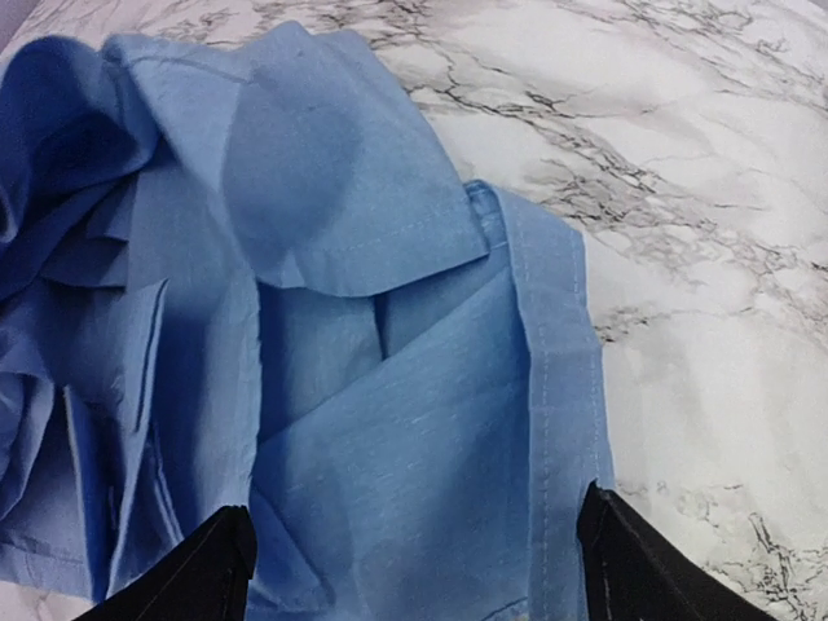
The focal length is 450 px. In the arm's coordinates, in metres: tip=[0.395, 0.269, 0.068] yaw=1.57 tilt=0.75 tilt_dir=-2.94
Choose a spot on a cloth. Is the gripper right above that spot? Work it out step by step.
Cloth: at (268, 311)
Where the gripper would land: (431, 504)
Error right in the image ≈ -0.057 m
Error up in the image ≈ 0.066 m
Image right, in the arm's axes = (cos(yaw), sin(yaw)) = (cos(1.57), sin(1.57)) = (0.001, 1.000)
Image up, in the arm's axes = (-sin(yaw), cos(yaw)) = (-1.000, 0.001)
Move = error right × image right + error up × image up = -0.057 × (0.001, 1.000) + 0.066 × (-1.000, 0.001) = (-0.066, -0.057) m
New position = tip + move = (0.395, 0.269) + (-0.066, -0.057) = (0.329, 0.212) m
Distance to move = √((-0.066)² + (-0.057)²) = 0.087 m
Lined up (within 0.02 m)? 0.087 ≥ 0.02, so no
